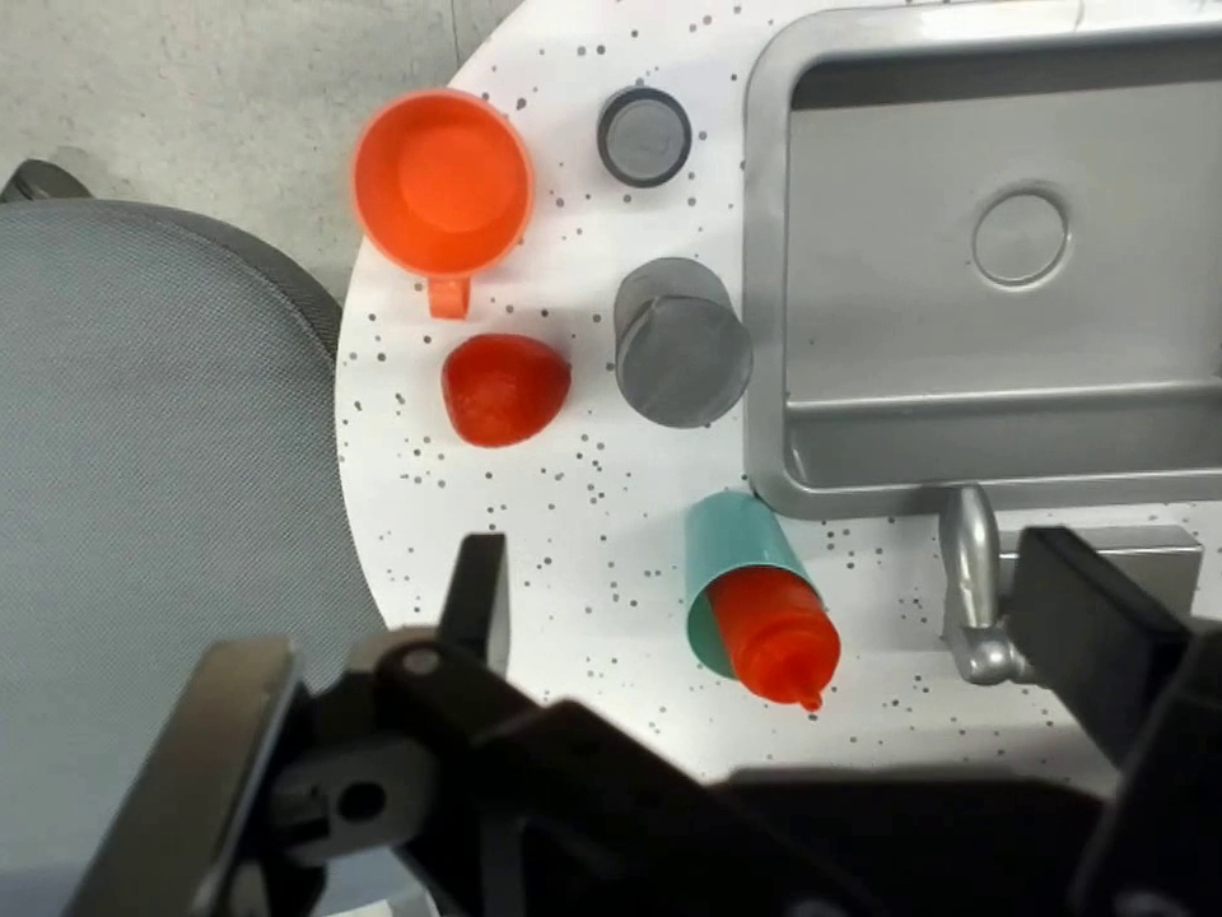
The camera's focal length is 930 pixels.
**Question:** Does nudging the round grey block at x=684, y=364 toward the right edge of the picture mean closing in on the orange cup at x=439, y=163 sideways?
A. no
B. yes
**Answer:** A

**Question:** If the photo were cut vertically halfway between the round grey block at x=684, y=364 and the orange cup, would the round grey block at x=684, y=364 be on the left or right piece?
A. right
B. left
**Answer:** A

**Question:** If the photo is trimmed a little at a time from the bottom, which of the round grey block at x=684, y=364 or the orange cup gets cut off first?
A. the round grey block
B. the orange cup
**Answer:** A

